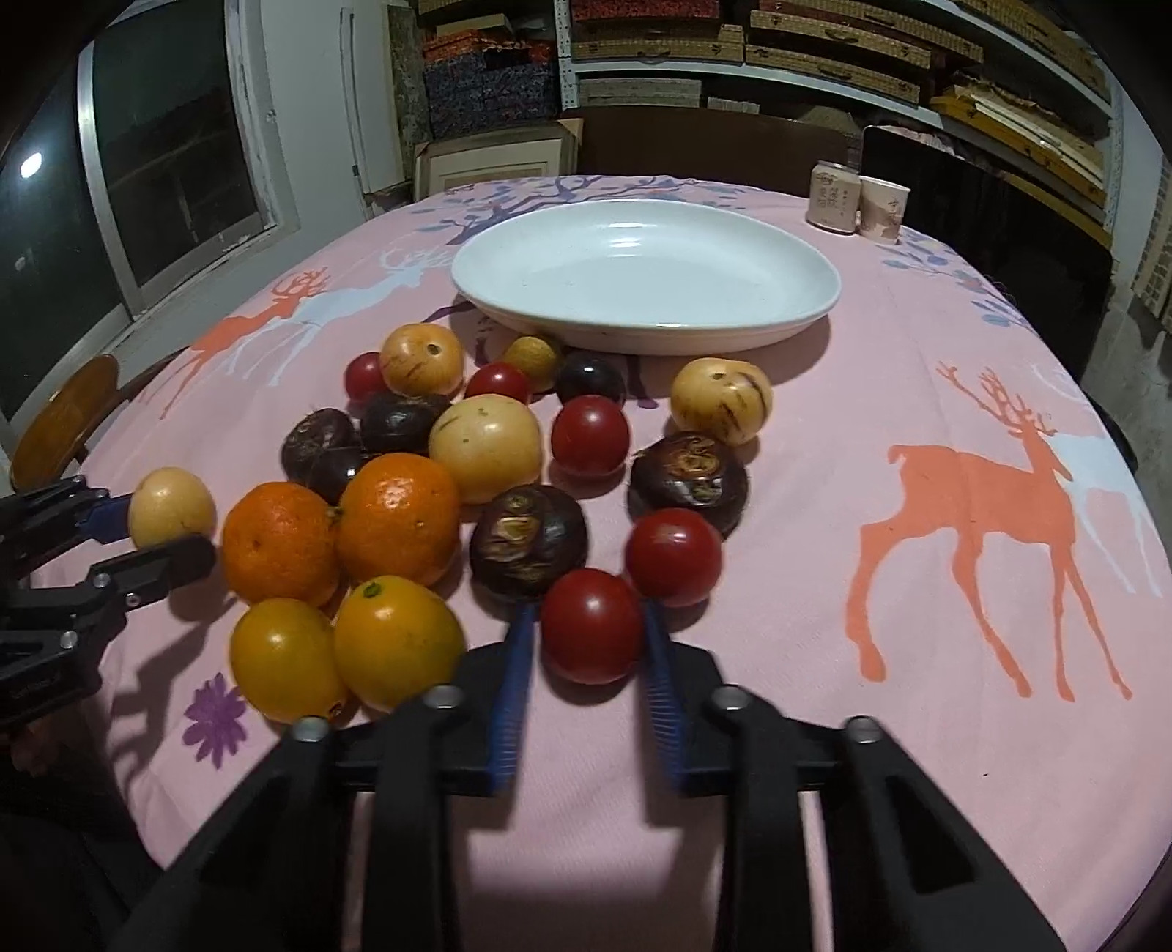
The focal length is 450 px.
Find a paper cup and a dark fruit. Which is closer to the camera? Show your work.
Paper cup: pixel (885, 200), depth ≈ 37.2 cm
Dark fruit: pixel (531, 537), depth ≈ 13.1 cm
Depths: 13.1 < 37.2
Closer: dark fruit
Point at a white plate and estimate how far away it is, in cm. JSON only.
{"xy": [620, 275], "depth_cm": 29.3}
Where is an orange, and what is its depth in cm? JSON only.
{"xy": [278, 533], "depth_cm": 11.5}
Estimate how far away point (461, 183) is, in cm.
127.0
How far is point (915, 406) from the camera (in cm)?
19.8
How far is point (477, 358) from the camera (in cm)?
23.8
